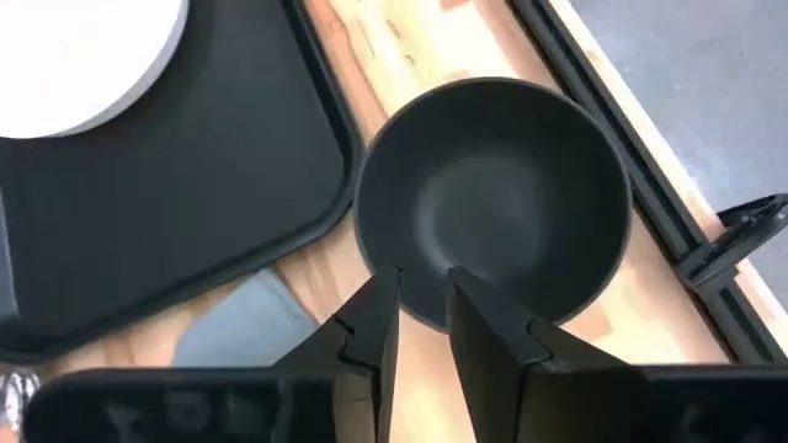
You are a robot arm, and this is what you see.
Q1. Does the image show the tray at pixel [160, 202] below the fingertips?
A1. nope

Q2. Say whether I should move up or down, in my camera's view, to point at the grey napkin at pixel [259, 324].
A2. down

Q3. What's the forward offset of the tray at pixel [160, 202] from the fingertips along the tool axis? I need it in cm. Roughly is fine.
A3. approximately 23 cm

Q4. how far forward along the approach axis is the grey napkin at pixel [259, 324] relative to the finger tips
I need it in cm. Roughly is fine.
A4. approximately 15 cm

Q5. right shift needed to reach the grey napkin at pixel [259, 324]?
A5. nope

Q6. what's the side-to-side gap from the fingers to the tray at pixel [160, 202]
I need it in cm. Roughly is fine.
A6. 21 cm left

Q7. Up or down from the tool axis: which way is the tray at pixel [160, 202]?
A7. down

